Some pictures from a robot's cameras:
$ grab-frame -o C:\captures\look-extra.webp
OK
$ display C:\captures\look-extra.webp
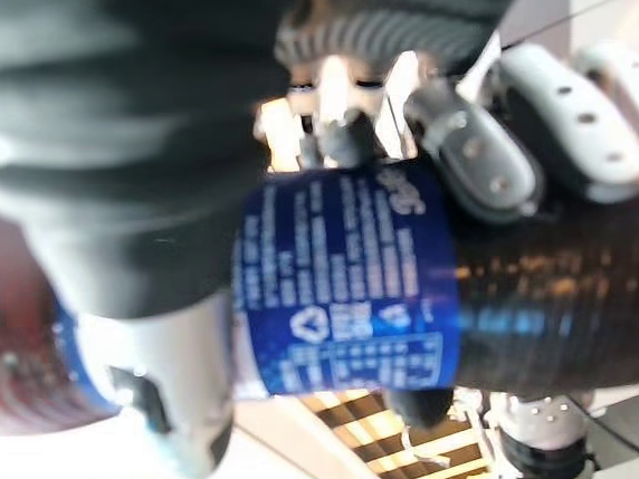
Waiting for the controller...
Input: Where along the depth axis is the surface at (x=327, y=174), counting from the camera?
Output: 9.0 cm
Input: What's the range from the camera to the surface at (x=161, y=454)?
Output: 7.4 cm
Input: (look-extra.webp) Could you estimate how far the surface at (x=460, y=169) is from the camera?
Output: 7.9 cm
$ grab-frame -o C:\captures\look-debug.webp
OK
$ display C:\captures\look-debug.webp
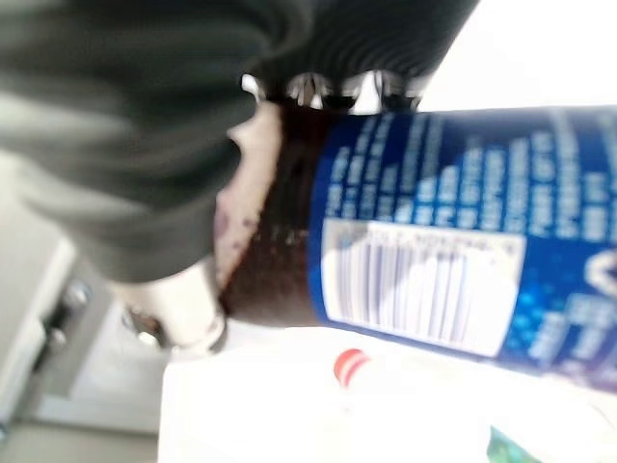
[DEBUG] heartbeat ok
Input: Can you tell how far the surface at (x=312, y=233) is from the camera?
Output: 7.4 cm
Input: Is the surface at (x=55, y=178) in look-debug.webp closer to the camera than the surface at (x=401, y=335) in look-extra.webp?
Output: Yes
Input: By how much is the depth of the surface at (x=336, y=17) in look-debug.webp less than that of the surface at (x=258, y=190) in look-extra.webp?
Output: 2.7 cm
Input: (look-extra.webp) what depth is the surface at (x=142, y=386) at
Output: 6.4 cm
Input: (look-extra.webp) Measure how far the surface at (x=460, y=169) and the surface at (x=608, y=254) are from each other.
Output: 3.4 cm
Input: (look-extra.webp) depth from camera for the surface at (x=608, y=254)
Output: 7.3 cm
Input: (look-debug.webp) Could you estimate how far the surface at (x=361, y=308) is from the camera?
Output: 7.7 cm
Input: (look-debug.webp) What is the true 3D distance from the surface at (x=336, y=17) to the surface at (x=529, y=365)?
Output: 8.5 cm
